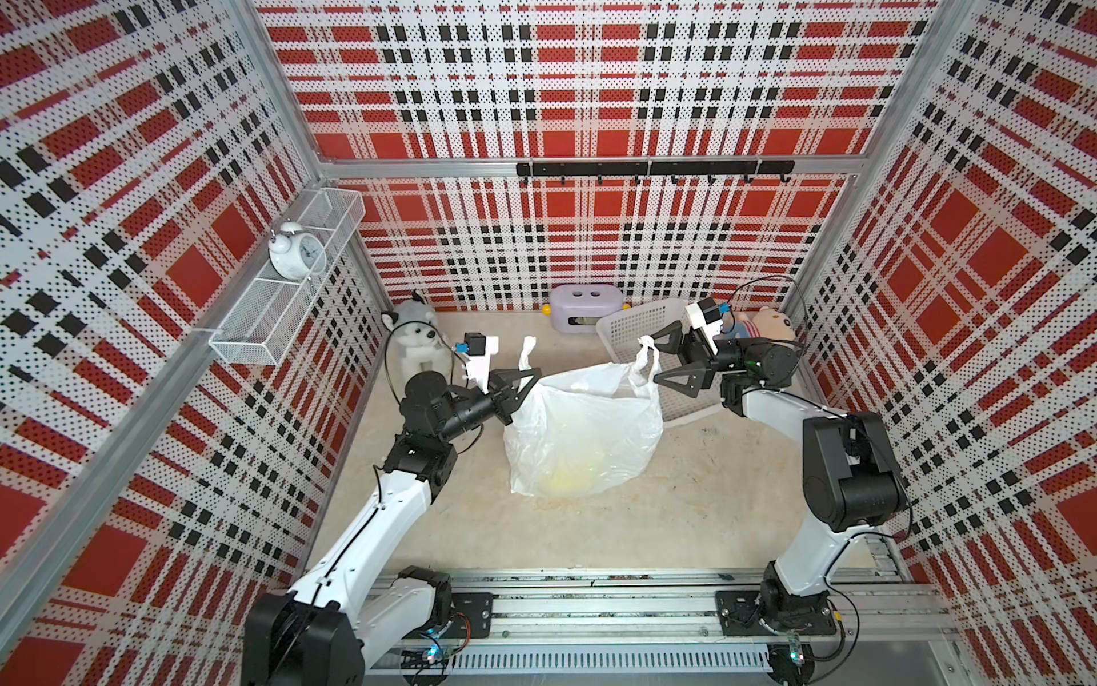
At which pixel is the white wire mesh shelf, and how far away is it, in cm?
(299, 262), 71.2 cm
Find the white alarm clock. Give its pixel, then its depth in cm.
(294, 254), 70.9 cm
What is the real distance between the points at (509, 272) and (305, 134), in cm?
53.9
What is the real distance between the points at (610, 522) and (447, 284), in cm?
78.3
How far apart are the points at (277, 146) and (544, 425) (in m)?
0.75
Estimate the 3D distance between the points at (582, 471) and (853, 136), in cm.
90.6
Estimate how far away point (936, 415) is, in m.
0.77
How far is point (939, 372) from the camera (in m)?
0.77
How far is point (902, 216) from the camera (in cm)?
84.5
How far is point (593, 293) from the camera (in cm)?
115.1
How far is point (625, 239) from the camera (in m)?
1.10
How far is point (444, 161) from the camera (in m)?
0.92
